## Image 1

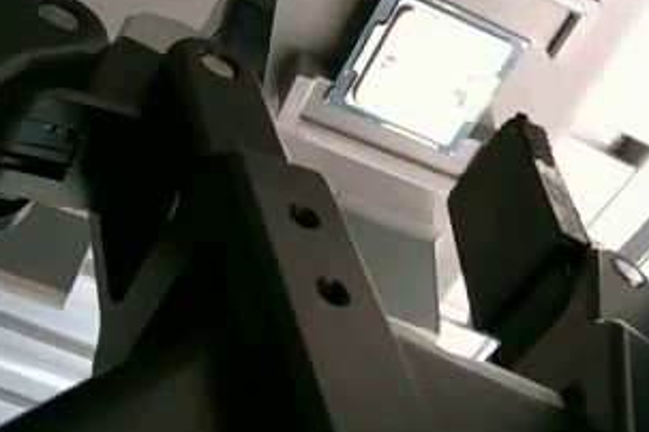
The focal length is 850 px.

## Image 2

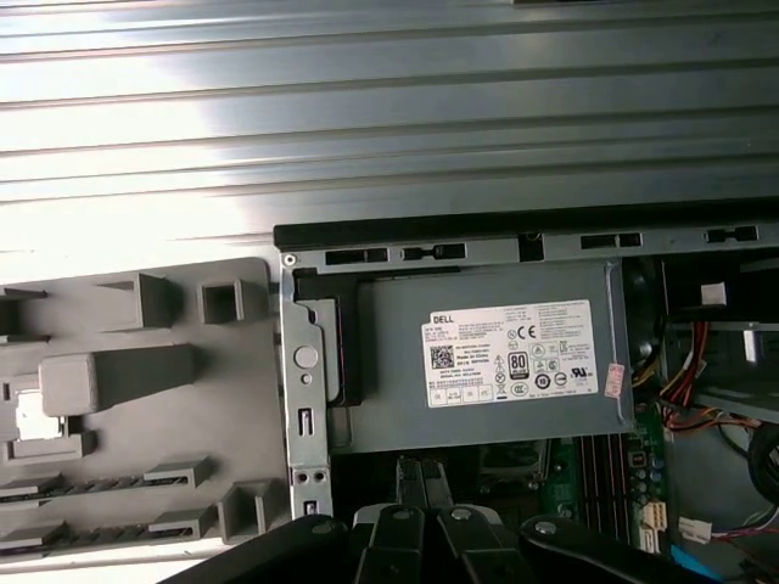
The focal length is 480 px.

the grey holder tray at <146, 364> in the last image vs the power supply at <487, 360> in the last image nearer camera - the power supply
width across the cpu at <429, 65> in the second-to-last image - 0.037 m
